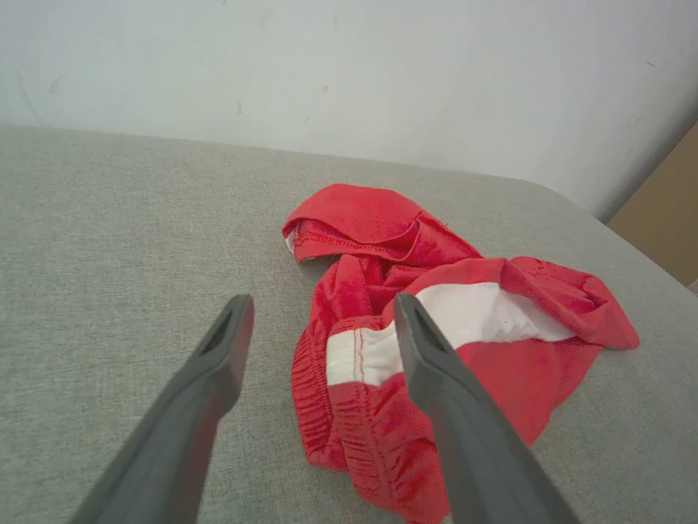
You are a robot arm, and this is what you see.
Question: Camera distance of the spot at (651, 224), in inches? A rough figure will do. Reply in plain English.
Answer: Roughly 36 inches from the viewpoint.

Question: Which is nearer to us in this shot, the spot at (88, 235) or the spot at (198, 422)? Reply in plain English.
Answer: That's the spot at (198, 422).

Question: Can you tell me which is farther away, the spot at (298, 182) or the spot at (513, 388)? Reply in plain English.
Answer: I'd go with the spot at (298, 182).

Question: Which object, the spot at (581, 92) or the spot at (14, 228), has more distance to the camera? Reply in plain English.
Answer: The spot at (581, 92) is more distant.

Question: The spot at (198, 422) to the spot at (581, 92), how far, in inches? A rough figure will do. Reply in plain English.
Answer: About 35 inches apart.

